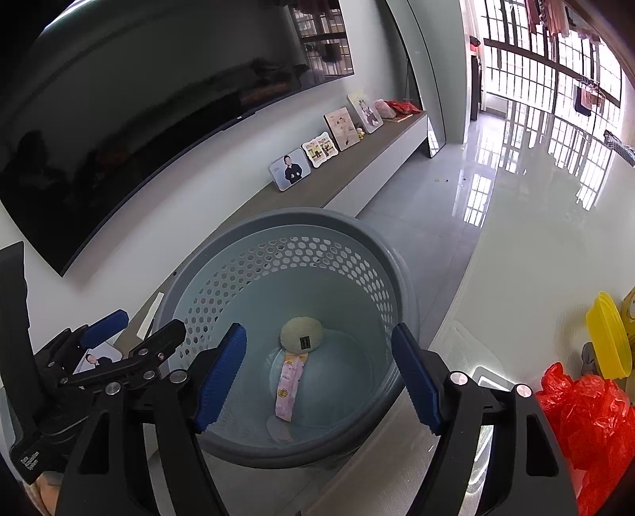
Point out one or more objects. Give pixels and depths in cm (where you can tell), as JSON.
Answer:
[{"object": "pink wrapper", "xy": [288, 391], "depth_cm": 36.5}, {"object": "grey perforated basket", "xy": [401, 286], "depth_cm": 18.6}, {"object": "yellow container", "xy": [607, 338]}, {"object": "white table", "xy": [547, 246]}, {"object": "round cream plush toy", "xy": [301, 335], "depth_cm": 40.9}, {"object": "red plastic bag", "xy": [588, 420]}]

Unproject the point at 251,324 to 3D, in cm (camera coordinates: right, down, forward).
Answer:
(-10.5, 8.4, 36.8)

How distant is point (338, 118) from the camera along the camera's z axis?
98.3 cm

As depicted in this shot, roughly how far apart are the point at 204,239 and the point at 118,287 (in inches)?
14.82

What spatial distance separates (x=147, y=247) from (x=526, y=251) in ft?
2.988

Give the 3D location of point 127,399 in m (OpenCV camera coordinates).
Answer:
(-0.070, 0.047, 0.060)

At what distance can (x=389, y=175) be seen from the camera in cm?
115.9

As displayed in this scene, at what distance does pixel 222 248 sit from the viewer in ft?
0.941

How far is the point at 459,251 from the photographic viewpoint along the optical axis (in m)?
1.054

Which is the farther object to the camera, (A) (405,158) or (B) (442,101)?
(B) (442,101)

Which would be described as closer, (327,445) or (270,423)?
(327,445)

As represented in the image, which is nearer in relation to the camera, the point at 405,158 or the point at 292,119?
the point at 292,119

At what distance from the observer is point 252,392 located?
34.7 cm

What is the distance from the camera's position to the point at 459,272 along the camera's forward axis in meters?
0.985

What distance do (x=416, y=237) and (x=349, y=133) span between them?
0.615 meters

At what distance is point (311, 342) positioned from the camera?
41.2 centimetres

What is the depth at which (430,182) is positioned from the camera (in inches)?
55.74

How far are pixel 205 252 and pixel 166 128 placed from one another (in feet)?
1.676
